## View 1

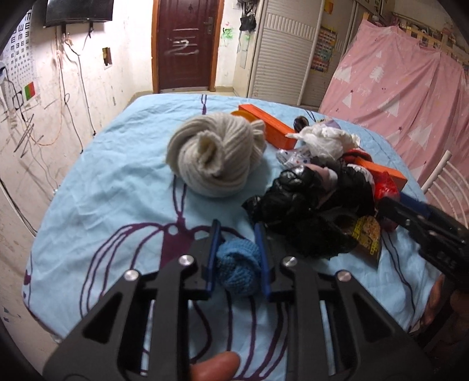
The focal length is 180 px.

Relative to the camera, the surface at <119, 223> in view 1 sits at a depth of 0.12 m.
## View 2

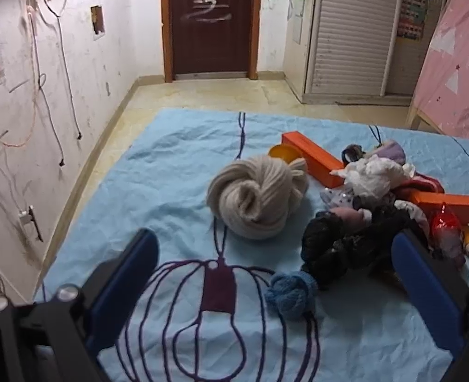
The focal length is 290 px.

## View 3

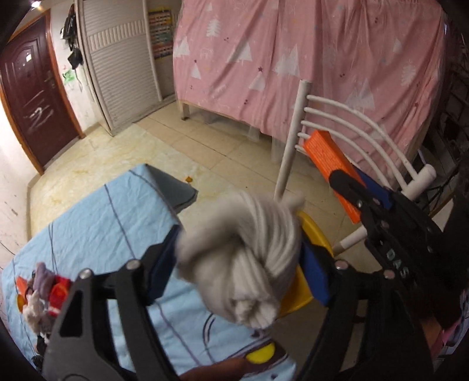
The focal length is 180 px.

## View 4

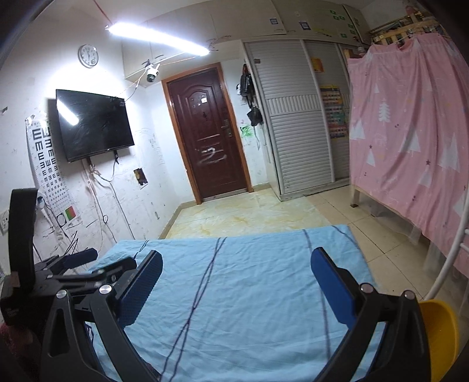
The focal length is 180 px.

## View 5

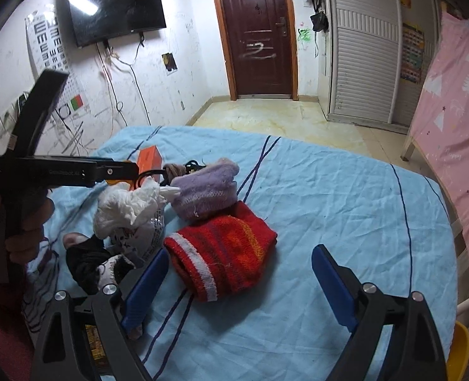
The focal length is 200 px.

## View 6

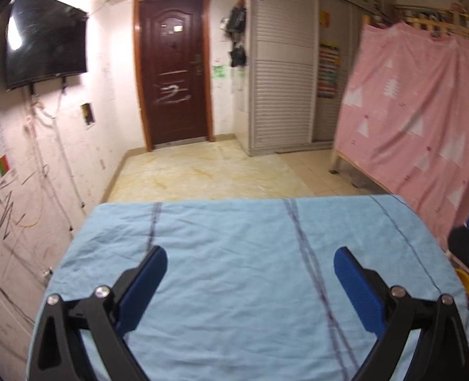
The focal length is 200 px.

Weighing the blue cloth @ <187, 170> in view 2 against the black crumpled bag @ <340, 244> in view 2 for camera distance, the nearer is the black crumpled bag.
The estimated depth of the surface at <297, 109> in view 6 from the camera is 2.01 m.
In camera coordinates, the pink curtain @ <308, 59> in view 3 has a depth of 0.81 m.
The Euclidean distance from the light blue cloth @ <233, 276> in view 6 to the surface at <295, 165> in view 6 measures 1.93 m.
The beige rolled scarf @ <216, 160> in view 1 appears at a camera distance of 0.13 m.
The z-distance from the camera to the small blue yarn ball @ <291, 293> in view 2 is 0.18 m.
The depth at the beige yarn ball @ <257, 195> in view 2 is 0.22 m.
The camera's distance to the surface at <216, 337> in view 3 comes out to 0.14 m.
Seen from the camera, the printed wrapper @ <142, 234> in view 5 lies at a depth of 0.13 m.
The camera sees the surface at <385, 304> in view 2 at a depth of 0.19 m.
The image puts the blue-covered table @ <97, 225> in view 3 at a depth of 0.22 m.
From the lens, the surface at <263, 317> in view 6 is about 0.17 m away.
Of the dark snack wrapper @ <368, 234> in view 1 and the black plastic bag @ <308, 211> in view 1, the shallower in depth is the black plastic bag.
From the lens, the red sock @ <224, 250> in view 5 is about 0.12 m away.
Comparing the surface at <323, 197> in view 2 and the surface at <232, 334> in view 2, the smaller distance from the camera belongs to the surface at <232, 334> in view 2.
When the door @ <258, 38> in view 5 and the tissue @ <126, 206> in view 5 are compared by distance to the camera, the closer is the tissue.
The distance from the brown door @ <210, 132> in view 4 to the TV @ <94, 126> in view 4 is 1.70 m.
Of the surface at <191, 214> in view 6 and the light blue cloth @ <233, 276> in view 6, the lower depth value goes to the light blue cloth @ <233, 276> in view 6.
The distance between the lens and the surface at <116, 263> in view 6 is 0.21 m.
